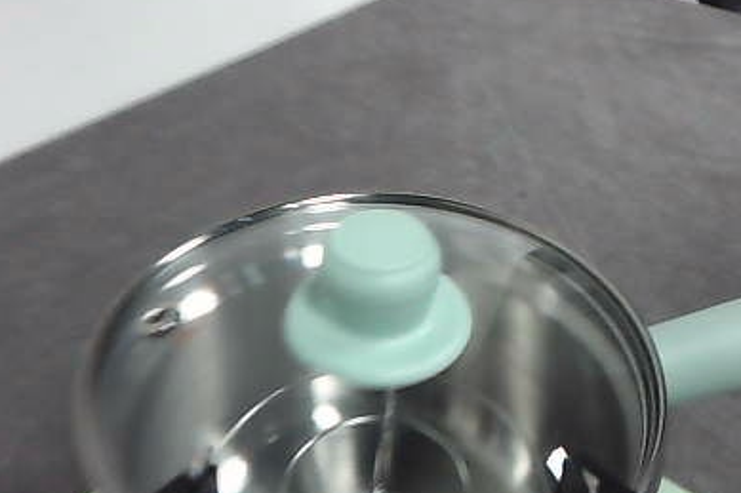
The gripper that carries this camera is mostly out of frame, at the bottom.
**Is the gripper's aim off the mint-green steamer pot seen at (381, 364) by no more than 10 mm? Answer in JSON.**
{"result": false}

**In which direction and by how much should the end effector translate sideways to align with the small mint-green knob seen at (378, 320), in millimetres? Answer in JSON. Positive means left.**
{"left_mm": 4}

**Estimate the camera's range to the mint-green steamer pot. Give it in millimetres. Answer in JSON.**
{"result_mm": 215}

